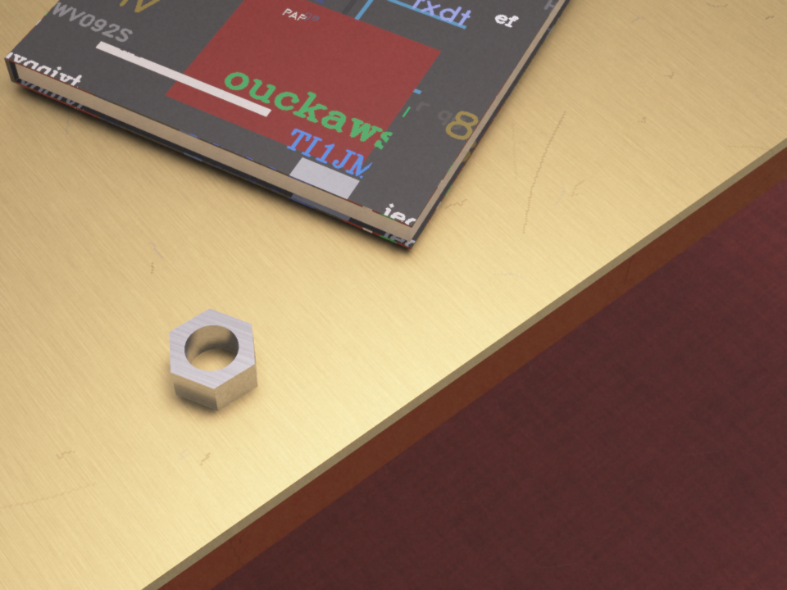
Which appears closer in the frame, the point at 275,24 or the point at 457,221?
the point at 457,221

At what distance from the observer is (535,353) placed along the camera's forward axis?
0.471 meters

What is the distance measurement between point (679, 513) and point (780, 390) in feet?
0.495

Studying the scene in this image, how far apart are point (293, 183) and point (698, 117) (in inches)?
5.90

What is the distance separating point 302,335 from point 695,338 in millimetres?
807

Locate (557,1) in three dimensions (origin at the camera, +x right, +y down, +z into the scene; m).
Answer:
(0.061, -0.109, 0.513)

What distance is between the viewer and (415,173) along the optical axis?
0.466m

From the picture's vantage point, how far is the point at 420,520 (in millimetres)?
1098

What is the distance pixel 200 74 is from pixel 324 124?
5.0 centimetres

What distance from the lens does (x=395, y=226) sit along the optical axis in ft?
1.513

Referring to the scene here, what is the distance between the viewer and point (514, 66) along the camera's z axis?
0.494 metres

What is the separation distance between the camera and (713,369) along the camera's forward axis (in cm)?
118.1

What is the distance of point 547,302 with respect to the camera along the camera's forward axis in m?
0.455

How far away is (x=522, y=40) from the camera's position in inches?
19.75

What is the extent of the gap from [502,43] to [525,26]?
13mm

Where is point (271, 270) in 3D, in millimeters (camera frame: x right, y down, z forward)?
(-40, -8, 461)

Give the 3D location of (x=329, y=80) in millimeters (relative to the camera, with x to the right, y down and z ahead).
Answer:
(-23, -76, 489)

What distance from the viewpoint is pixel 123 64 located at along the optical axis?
0.493m

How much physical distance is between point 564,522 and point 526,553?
0.041 metres
